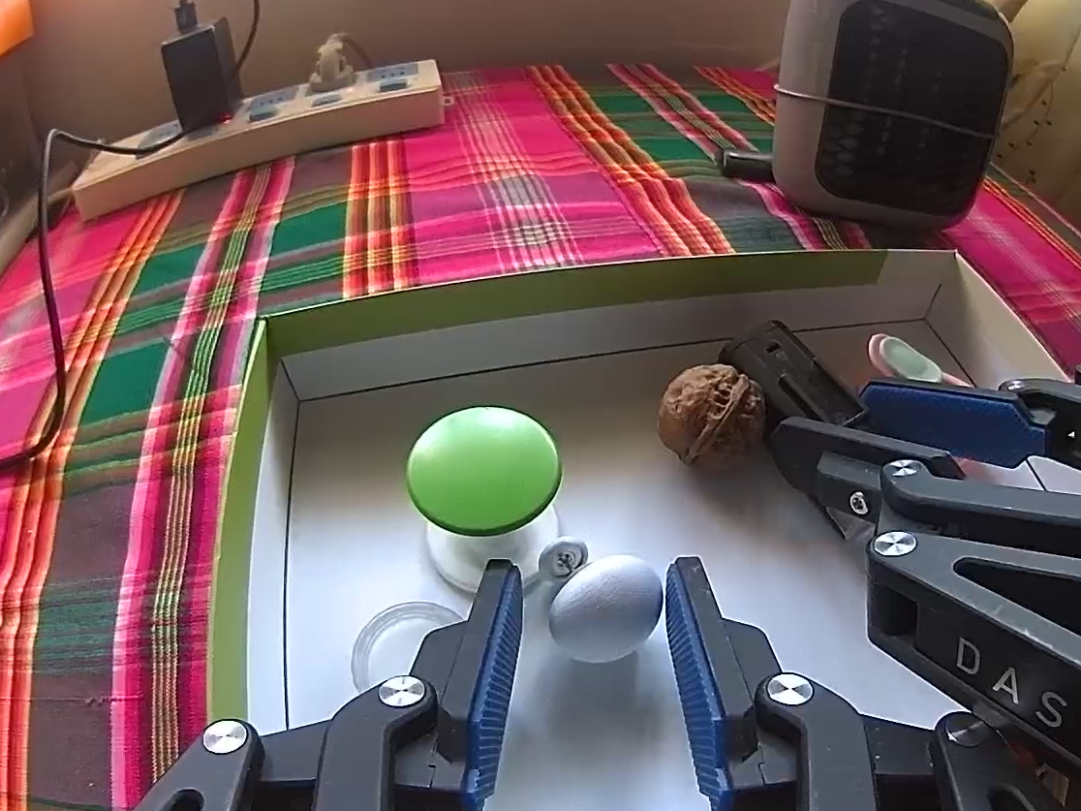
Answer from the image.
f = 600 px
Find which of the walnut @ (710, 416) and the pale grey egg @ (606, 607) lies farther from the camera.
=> walnut
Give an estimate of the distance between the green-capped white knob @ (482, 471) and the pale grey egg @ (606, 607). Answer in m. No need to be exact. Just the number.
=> 0.04
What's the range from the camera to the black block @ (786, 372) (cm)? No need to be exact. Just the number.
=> 16
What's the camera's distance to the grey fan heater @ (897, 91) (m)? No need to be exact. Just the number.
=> 0.21
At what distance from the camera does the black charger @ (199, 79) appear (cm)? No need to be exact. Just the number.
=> 26
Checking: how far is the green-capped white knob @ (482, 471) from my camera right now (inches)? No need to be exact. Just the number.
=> 5
